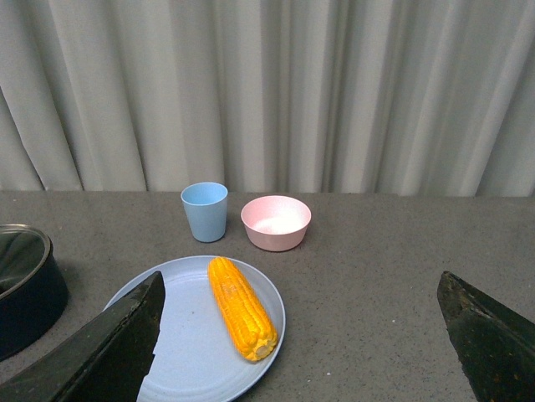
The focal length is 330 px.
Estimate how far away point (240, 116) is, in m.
0.670
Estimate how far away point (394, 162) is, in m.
0.727
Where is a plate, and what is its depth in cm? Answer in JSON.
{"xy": [185, 343], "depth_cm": 39.7}
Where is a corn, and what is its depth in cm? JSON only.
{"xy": [241, 307], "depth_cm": 38.5}
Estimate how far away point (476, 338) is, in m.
0.083
